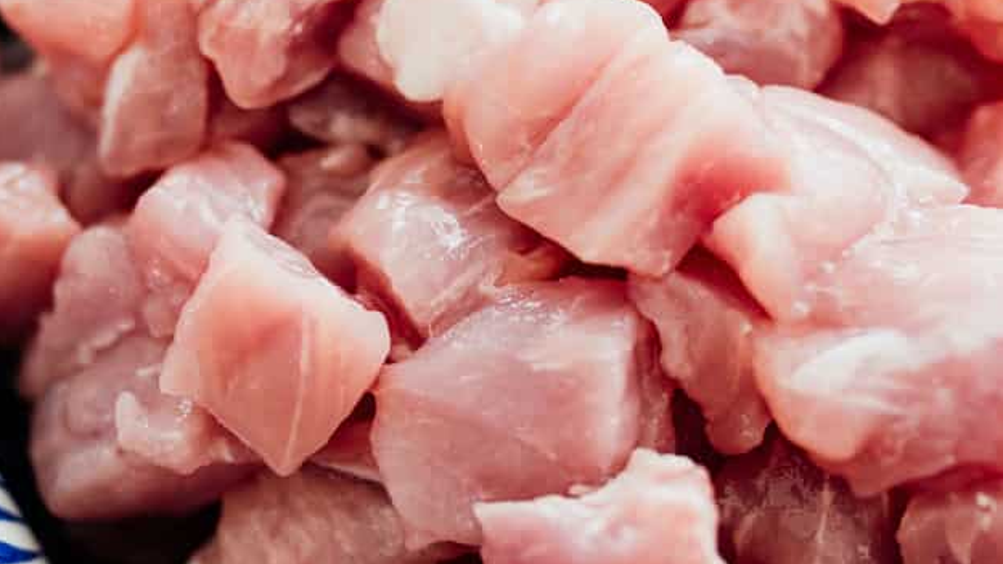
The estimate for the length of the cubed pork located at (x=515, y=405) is 3.1 cm.
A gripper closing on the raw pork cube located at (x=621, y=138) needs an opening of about 2.5 cm.
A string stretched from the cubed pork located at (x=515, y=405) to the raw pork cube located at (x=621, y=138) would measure 2.9 cm.
